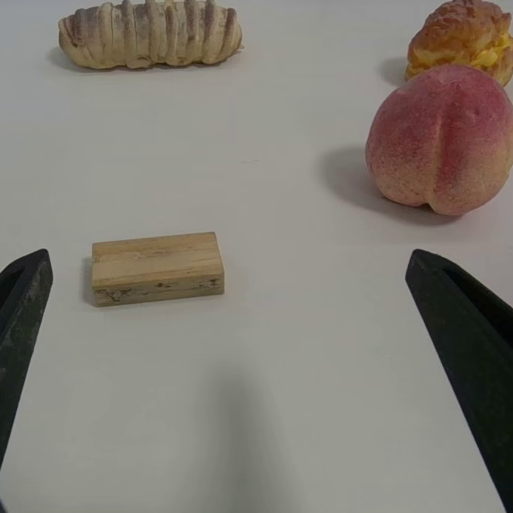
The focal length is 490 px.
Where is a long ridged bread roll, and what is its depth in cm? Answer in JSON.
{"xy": [149, 34], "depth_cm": 39.3}
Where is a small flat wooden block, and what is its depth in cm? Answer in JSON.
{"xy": [156, 268], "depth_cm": 22.6}
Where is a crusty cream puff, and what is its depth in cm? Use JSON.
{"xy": [464, 38], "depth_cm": 33.9}
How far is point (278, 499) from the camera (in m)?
0.170
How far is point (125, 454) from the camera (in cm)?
18.3
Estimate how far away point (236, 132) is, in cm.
33.8
